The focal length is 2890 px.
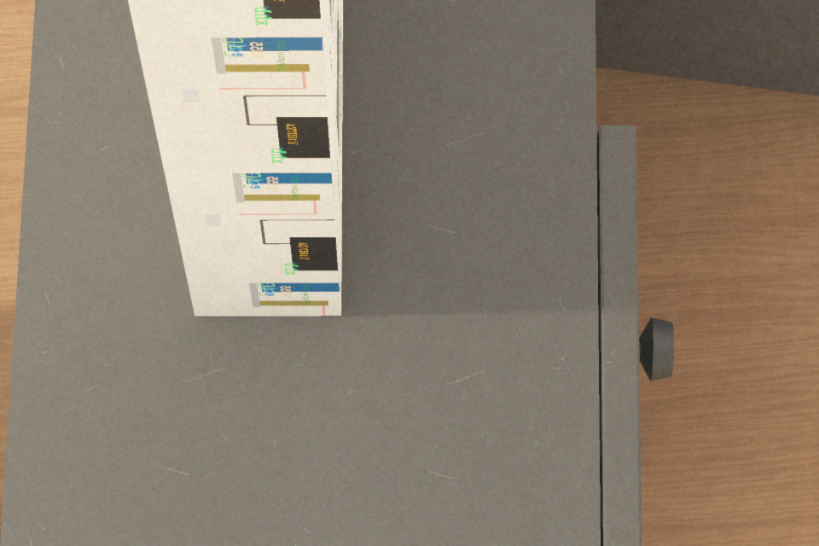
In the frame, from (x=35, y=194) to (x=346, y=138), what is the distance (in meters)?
0.12

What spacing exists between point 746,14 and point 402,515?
1.497 ft

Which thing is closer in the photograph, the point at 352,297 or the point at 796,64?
the point at 352,297

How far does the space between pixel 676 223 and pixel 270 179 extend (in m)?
0.55

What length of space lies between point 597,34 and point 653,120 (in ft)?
0.20

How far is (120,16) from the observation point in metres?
1.11

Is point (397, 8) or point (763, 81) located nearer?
point (397, 8)

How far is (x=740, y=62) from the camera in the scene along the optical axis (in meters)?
1.46

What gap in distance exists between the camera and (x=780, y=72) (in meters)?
1.47

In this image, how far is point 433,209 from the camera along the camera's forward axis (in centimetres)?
108.4

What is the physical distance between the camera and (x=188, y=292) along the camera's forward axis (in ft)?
3.52

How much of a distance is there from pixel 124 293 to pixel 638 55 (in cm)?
47.2

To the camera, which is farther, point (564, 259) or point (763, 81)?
point (763, 81)

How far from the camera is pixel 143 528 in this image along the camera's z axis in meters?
1.04

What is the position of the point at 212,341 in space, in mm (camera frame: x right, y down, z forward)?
(-72, 25, 1065)

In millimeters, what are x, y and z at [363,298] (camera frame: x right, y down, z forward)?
(-17, 9, 1071)

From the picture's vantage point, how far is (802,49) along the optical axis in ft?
4.72

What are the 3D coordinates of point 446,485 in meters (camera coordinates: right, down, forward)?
(0.013, 0.077, 1.046)

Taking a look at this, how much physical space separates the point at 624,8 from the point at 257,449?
449mm

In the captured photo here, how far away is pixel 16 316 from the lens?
1.07 m

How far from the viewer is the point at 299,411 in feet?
3.46
